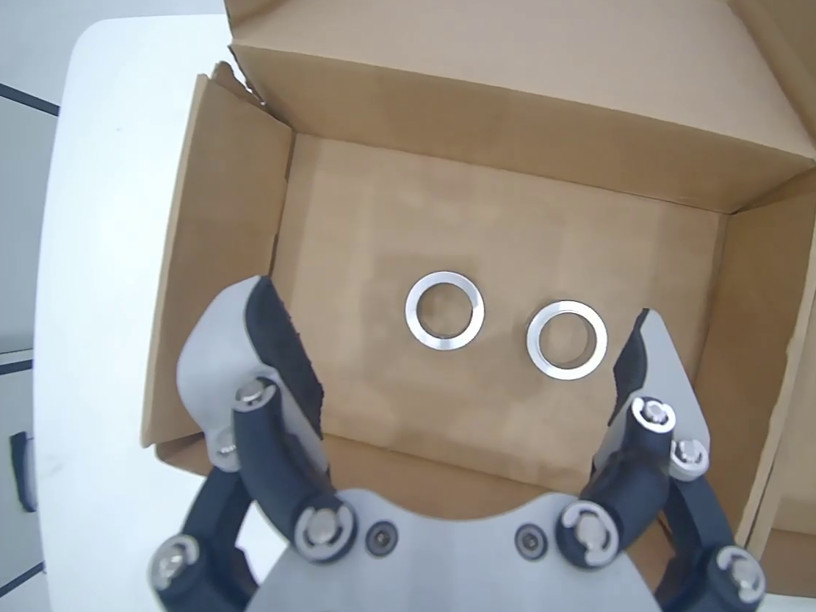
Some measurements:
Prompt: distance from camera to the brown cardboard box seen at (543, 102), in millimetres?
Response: ~168 mm

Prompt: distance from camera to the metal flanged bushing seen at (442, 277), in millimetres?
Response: ~220 mm

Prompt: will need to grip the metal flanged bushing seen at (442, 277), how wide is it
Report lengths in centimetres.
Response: ~4.9 cm

